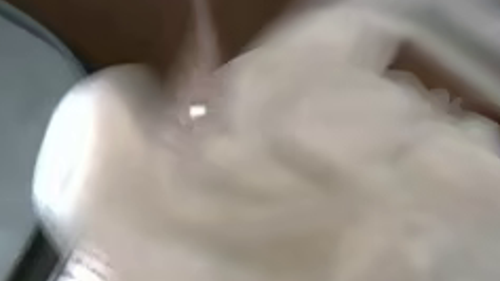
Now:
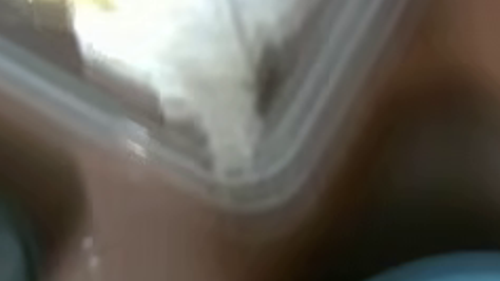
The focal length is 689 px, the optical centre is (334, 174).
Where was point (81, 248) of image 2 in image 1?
[182, 96]
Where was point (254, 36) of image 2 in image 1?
out of view
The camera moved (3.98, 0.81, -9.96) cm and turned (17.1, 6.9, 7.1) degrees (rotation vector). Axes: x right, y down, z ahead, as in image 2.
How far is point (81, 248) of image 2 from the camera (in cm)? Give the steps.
In image 1: (182, 96)
Lens distortion: small
With the camera's turn undone = (182, 96) rotated by (-17.1, -6.9, -7.1) degrees = (93, 330)
Shift in y = 330 − 248 = 82 px
Pixels from centre = 330 − 174 = 156 px
Depth = (focal length × move down − pixels from centre × move ahead) ÷ shift = (689 × 0.81 − 156 × (-9.96)) ÷ 82 = (558.09 − (-1553.76)) ÷ 82 = 2111.85 ÷ 82 = 25.8 cm
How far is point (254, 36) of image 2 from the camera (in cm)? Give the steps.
In image 1: out of view, so can't triangulate
Estimated depth ≈ 28.5 cm
